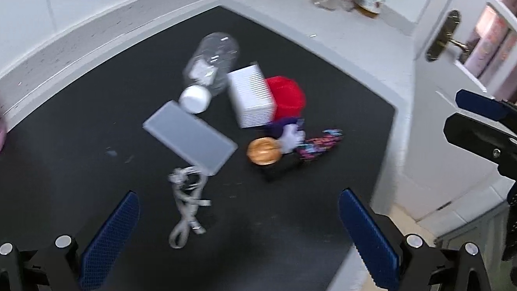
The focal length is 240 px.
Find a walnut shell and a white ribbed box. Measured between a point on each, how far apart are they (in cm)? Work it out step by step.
Walnut shell: at (263, 151), depth ≈ 27.4 cm
White ribbed box: at (250, 95), depth ≈ 28.3 cm
Gap in the image plane ≈ 6.7 cm
Depth gap = 28.3 - 27.4 = 0.9 cm
Distance = √(gap in the image plane² + depth gap²) = √(6.7² + 0.9²) = 6.8 cm
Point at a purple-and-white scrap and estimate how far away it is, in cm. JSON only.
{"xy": [289, 134], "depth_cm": 27.2}
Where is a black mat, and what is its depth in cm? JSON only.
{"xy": [62, 167], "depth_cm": 23.1}
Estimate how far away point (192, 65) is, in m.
0.29
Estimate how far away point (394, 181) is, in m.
0.29
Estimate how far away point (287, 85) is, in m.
0.29
